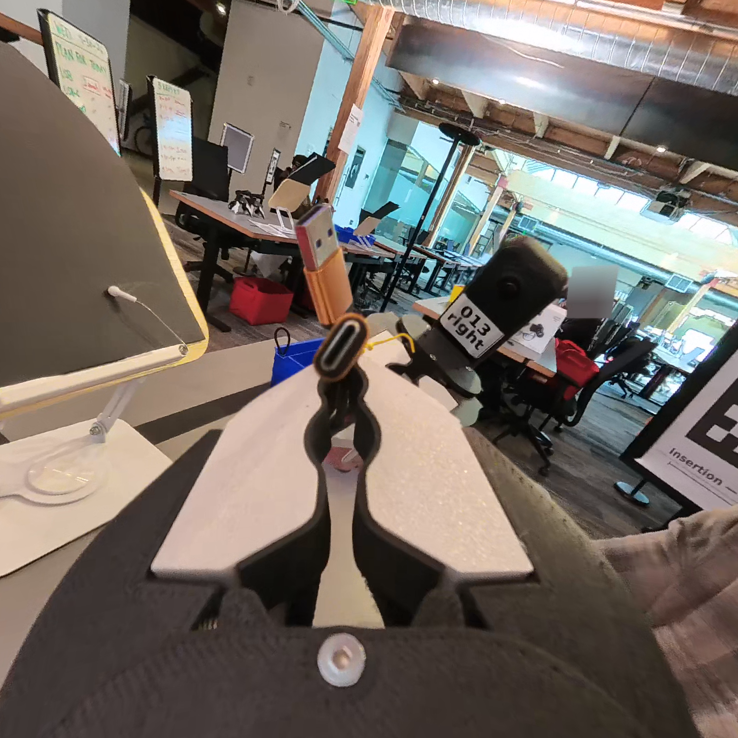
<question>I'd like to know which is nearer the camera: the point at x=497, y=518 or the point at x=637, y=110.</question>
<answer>the point at x=497, y=518</answer>
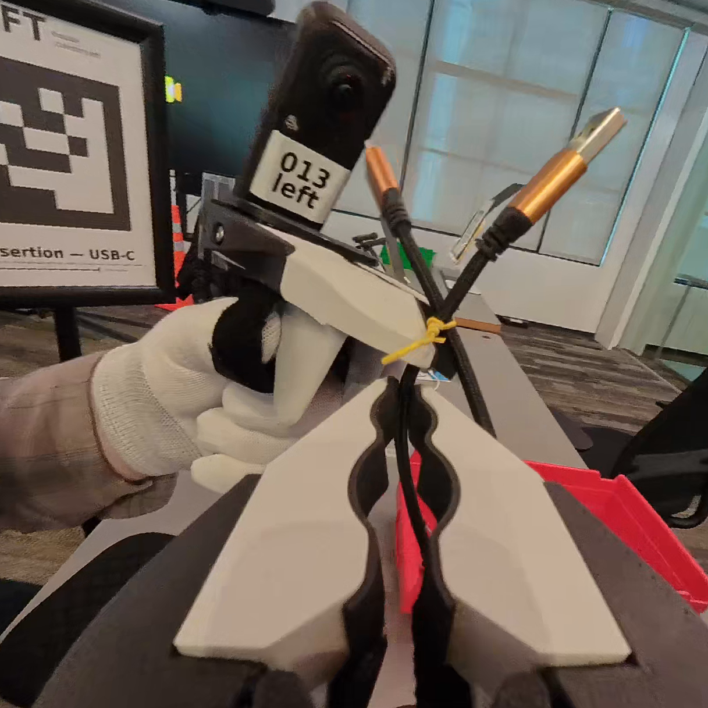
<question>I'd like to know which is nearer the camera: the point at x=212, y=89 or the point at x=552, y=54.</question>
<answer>the point at x=212, y=89</answer>
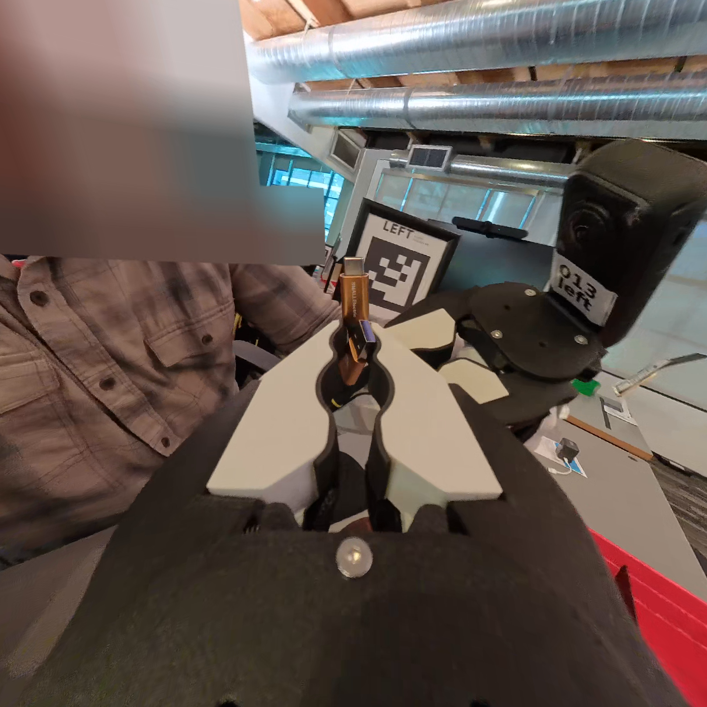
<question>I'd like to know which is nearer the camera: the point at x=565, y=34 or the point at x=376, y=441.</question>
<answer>the point at x=376, y=441</answer>
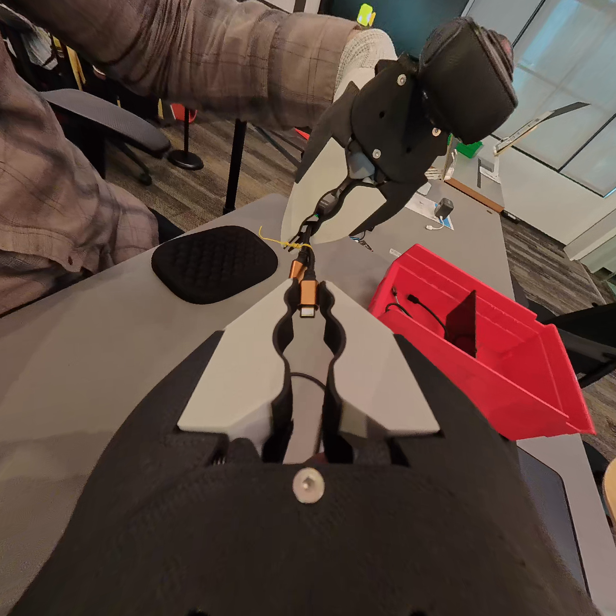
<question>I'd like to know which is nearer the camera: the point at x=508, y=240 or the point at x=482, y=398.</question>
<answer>the point at x=482, y=398</answer>
